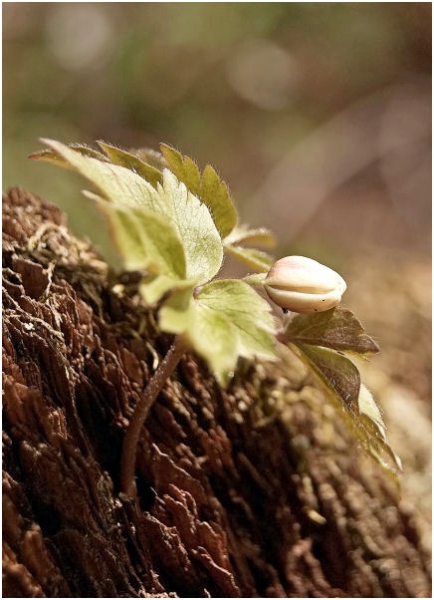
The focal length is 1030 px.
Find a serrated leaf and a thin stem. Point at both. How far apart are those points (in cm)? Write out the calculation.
Serrated leaf: pixel (350, 399), depth ≈ 14.7 cm
Thin stem: pixel (142, 416), depth ≈ 14.4 cm
Gap in the image plane ≈ 3.0 cm
Depth gap = 14.7 − 14.4 = 0.3 cm
Total distance = √(gap in the image plane² + depth gap²) = √(3.0² + 0.3²) = 3.0 cm
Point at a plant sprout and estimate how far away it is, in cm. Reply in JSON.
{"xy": [207, 304], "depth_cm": 13.4}
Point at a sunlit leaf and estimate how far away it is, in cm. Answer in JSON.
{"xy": [111, 179], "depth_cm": 13.2}
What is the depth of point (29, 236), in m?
0.161
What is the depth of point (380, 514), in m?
0.190
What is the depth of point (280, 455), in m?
0.177
